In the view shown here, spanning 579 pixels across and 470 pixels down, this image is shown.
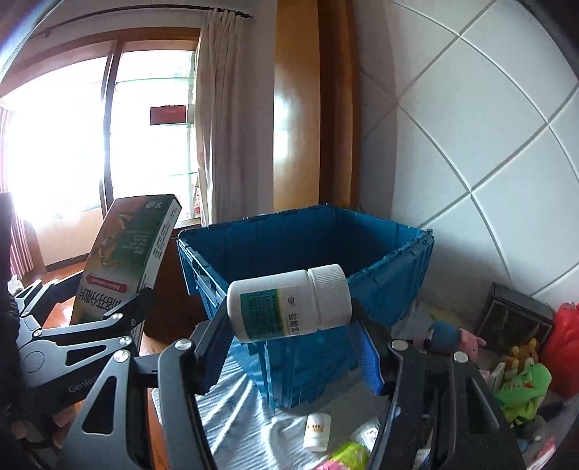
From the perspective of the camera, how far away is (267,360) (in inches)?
8.89

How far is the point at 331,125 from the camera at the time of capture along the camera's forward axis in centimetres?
77.4

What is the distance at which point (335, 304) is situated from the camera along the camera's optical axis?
0.097 metres

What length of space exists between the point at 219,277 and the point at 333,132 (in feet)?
2.362

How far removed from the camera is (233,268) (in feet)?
1.995

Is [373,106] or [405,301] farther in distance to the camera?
[373,106]

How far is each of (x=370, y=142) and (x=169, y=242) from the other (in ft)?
4.574

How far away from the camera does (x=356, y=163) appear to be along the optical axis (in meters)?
0.777

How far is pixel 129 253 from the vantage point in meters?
0.145

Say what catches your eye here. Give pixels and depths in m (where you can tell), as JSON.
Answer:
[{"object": "striped grey cloth", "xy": [249, 409], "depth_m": 0.373}, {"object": "small white bottle", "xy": [316, 432], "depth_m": 0.292}, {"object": "blue crate", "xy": [390, 289], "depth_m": 0.366}, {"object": "red bag", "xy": [565, 346]}, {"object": "dark box", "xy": [514, 318]}]

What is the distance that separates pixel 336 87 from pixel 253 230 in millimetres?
645

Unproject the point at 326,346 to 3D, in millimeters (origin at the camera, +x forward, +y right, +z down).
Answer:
(275, 50, 136)

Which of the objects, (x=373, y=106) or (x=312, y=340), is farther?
(x=373, y=106)

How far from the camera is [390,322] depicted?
434 mm

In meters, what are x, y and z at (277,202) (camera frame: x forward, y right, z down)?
(1.078, -0.057, -0.207)

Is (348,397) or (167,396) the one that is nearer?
(167,396)

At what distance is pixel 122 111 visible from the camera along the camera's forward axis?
98.5cm

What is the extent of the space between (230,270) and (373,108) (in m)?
0.799
